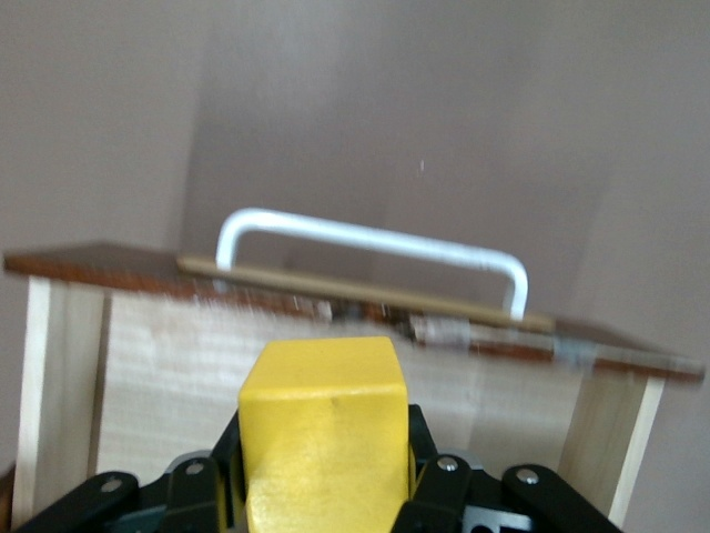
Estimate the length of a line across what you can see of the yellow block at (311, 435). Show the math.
Physical size ≈ 5.1 cm
Edge pixels: (241, 435), (407, 435)
Size in the image = 407 − 241 = 166 px
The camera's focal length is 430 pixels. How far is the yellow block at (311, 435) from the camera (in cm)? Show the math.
Depth = focal length × physical size ÷ size in the image = 430 × 5.1 ÷ 166 = 13.2 cm
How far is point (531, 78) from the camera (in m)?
0.353
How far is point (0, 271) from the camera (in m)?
0.349
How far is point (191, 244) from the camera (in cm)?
35.9
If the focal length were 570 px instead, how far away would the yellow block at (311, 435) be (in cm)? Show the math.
Depth = focal length × physical size ÷ size in the image = 570 × 5.1 ÷ 166 = 17.5 cm
